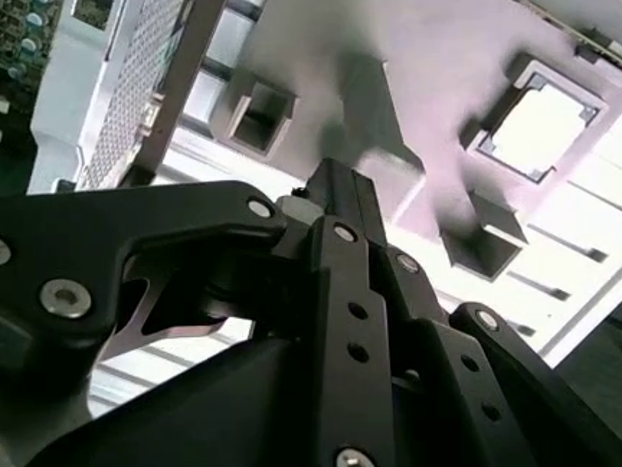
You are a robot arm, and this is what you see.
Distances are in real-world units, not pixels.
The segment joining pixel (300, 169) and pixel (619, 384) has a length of 62 in.
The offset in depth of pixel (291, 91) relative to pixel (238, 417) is 11 in.
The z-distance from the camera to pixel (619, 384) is 64 in.
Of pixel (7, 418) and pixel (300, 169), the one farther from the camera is pixel (300, 169).
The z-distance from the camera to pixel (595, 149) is 14 in.
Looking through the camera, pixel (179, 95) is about 13 in away.
